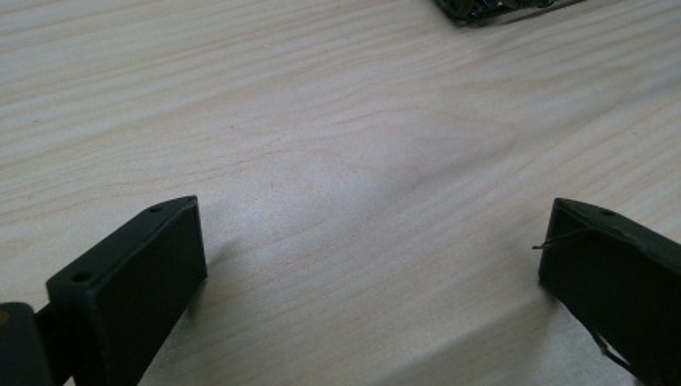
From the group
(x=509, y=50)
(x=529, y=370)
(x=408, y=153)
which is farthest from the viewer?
(x=509, y=50)

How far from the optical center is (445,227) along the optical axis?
0.104 meters

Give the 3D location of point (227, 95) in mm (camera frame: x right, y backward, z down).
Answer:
(-41, -127, -36)

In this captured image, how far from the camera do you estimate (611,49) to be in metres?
0.136

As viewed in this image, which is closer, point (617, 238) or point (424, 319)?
point (617, 238)

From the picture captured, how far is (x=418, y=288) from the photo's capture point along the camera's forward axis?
0.317ft

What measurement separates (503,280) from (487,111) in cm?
5.9

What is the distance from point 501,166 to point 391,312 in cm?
6.0

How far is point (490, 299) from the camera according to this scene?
0.312ft

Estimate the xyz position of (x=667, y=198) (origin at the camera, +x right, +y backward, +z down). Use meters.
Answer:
(0.102, -0.108, 0.002)

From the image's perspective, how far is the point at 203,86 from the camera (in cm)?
12.9

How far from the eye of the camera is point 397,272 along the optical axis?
0.324ft

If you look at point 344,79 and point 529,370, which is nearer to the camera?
point 529,370

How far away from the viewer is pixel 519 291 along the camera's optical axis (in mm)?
96

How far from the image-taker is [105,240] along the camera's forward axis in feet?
0.219

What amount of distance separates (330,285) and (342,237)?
1.5 cm

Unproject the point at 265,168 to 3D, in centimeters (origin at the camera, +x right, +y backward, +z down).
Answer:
(-2.4, -11.4, -0.8)

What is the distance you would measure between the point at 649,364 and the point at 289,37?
0.467 feet

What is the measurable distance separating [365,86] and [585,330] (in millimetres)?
101

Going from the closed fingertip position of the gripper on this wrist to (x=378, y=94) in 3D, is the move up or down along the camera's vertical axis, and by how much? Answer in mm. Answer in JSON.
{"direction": "up", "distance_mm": 43}

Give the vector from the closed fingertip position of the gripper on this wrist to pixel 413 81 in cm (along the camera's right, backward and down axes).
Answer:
(1.7, -1.6, -4.9)

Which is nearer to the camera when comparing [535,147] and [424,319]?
[424,319]

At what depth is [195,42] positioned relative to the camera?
0.139 m

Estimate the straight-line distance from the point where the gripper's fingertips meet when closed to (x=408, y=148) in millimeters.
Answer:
26

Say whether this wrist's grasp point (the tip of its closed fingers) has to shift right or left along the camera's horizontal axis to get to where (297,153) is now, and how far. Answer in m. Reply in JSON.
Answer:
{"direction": "left", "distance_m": 0.024}

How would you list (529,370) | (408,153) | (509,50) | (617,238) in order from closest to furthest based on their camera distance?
(617,238) < (529,370) < (408,153) < (509,50)

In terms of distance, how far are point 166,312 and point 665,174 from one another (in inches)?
5.89
